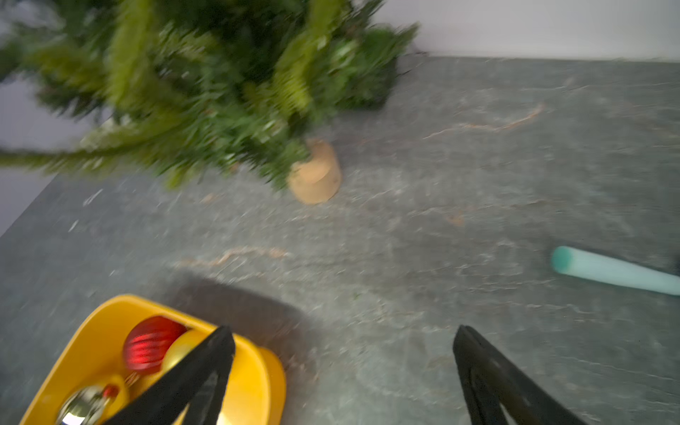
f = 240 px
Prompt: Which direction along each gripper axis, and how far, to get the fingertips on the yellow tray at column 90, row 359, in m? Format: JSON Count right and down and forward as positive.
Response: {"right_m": -0.286, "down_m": 0.177, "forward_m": 0.104}

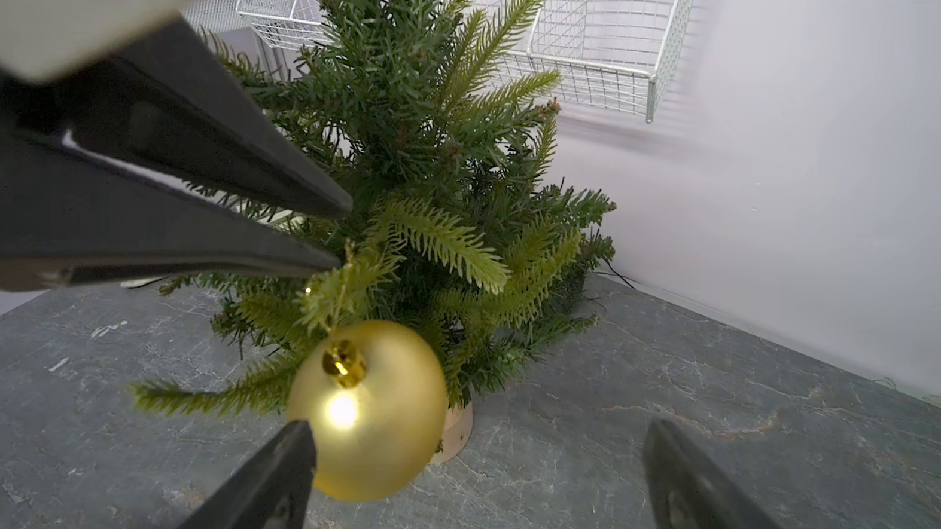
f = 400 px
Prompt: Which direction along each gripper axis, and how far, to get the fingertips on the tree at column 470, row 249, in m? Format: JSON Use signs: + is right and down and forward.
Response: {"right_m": -0.003, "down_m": -0.002, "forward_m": 0.083}

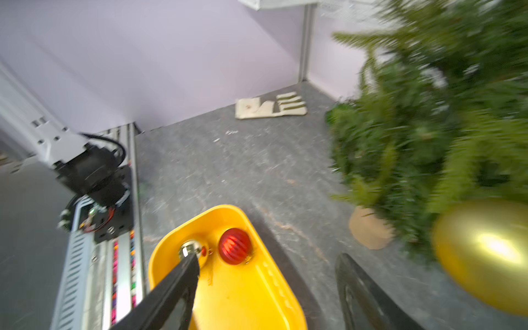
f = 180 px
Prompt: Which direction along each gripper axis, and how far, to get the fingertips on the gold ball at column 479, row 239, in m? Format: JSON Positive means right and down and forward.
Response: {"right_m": 0.124, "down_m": -0.001, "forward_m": 0.015}

